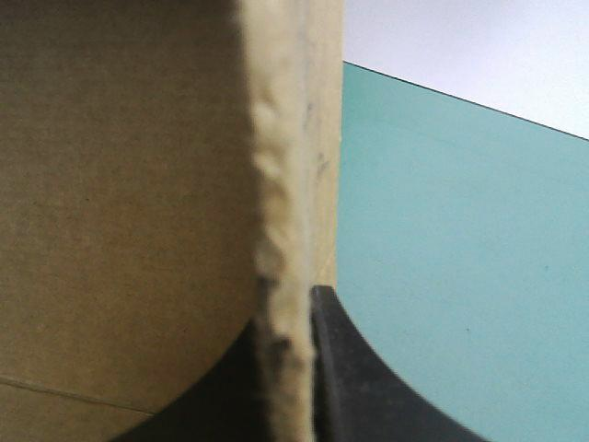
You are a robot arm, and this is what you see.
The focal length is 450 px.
Operator: Camera distance of the spot at pixel [352, 220]?
1) 16.3 in
2) 2.7 in
3) 4.9 in
4) 9.0 in
Robot: 1
Operator: From the camera, how far is the spot at pixel [236, 375]?
1) 0.9 in
2) 1.7 in
3) 3.0 in
4) 0.5 in
Robot: 3
Operator: Along the optical axis, what's the offset from the spot at pixel [394, 413] to the spot at pixel [349, 167]?
1) 14.6 in
2) 24.4 in
Robot: 1
Operator: farther from camera: the spot at pixel [527, 356] or the spot at pixel [420, 151]?
1) the spot at pixel [527, 356]
2) the spot at pixel [420, 151]
Robot: 2
Operator: distance camera the spot at pixel [559, 327]
1) 14.5 in
2) 10.3 in
Robot: 1
